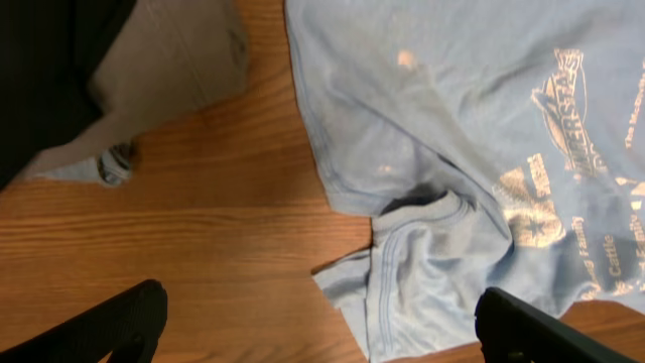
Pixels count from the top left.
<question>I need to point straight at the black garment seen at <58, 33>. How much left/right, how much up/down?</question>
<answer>Lining up the fingers on the black garment seen at <58, 33> means moving them 5.0 inches to the left and 2.7 inches up.</answer>
